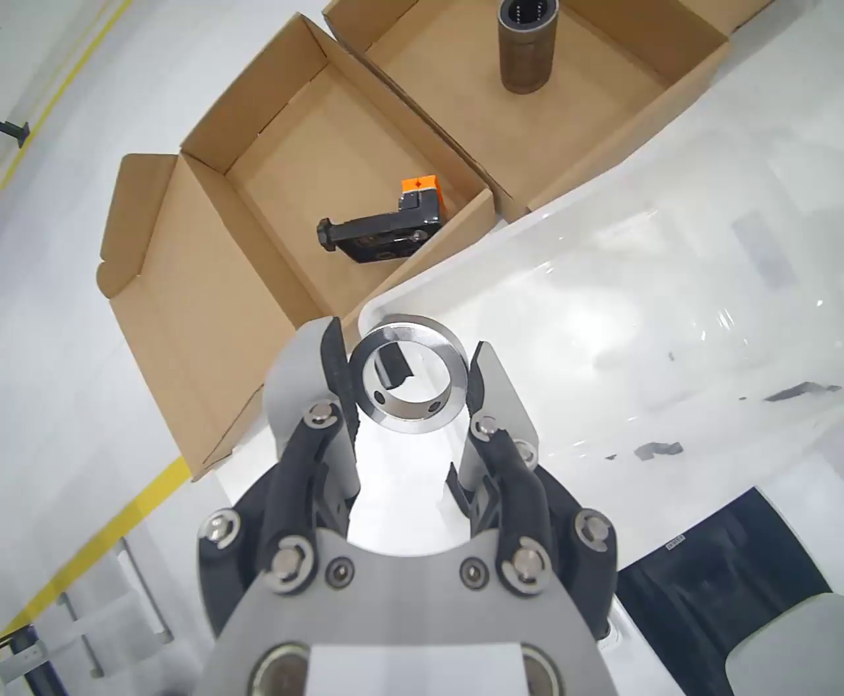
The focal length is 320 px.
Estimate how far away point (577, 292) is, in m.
0.292
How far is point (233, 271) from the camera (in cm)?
33.6
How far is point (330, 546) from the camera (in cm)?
6.1
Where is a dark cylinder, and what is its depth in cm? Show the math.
Position in the image: (525, 47)
Endpoints: (498, 47), (554, 47)
Size in the image = 554 - 498 = 56 px
True size ≈ 5.0 cm
Depth = focal length * true size / size in the image = 320 * 5.0 / 56 = 28.6 cm
